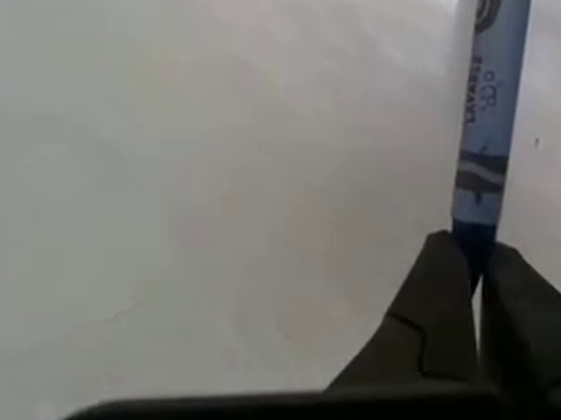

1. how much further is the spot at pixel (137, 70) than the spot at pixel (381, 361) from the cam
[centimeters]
7.4 centimeters
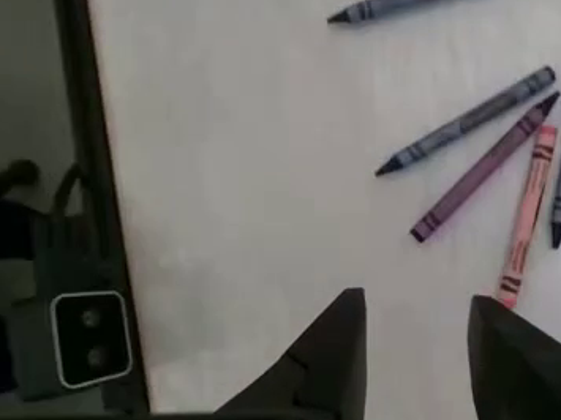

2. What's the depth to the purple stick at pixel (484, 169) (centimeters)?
22.1 centimeters
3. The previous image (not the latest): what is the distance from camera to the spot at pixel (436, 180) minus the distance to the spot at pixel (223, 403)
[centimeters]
8.9 centimeters
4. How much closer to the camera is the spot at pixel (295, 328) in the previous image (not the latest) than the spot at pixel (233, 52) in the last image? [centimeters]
14.3 centimeters
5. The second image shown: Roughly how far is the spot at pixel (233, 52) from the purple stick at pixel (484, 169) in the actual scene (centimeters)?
14.4 centimeters
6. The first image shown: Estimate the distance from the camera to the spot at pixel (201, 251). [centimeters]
14.0 centimeters
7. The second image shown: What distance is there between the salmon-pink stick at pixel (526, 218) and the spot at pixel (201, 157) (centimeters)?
16.5 centimeters
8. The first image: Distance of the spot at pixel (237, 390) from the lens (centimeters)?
14.1 centimeters
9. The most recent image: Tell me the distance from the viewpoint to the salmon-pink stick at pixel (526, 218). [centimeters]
21.1 centimeters
